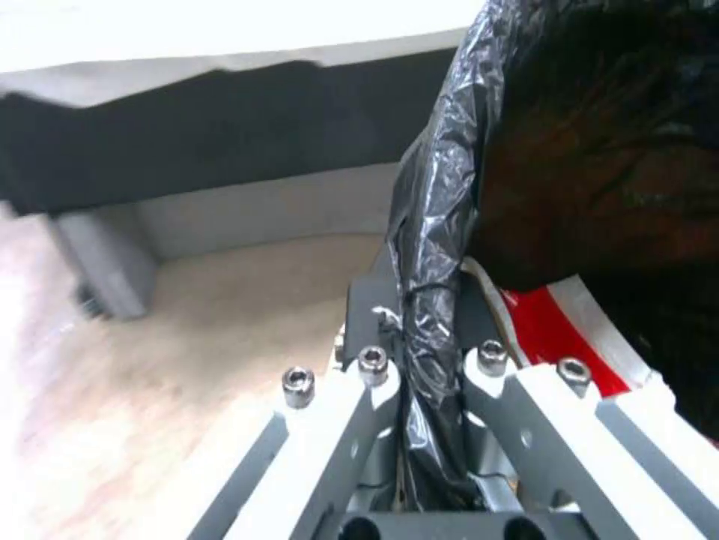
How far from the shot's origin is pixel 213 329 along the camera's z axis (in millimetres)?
606

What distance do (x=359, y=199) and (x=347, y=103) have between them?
0.154 meters

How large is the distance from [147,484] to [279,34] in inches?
16.90

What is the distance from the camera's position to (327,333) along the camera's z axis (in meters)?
0.550

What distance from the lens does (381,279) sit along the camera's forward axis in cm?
11.5

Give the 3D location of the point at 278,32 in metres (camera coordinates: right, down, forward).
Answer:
(-0.076, -0.171, 0.343)

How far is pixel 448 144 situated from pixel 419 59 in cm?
34.7

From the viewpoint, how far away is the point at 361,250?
625 mm

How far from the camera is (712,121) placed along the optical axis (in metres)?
0.161

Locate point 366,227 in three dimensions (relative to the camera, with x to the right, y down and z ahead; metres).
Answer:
(0.013, -0.058, 0.620)

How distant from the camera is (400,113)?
1.504ft

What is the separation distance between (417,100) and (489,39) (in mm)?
360

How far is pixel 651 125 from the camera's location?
0.558ft

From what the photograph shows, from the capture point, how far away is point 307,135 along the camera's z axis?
0.462 meters

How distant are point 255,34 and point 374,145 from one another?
19.3 centimetres

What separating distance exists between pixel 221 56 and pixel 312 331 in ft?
1.013

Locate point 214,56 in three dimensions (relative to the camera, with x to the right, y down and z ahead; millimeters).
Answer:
(-136, -153, 340)

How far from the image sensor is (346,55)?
0.382m
